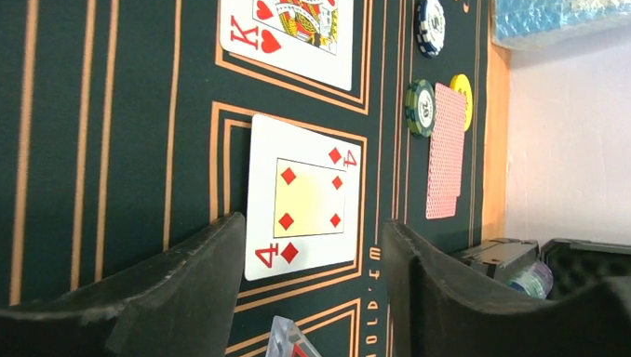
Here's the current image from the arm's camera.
Please tell me the depth of pixel (31,12) as seen from the camera. Measure in mm. Digits only.

99

Along the viewing direction, how far away is pixel (254,16) (mm)? Digits only.

157

In this picture, how far from the camera is pixel (41,231) (mm)? Digits only.

102

Which is nearer in depth, pixel (475,349) or pixel (82,103)?

pixel (475,349)

Pixel (4,287) to pixel (41,231), how far (mm)? Digits only.

15

How far away does pixel (100,148) sit from the point where this was shot (mm)? Digits only.

112

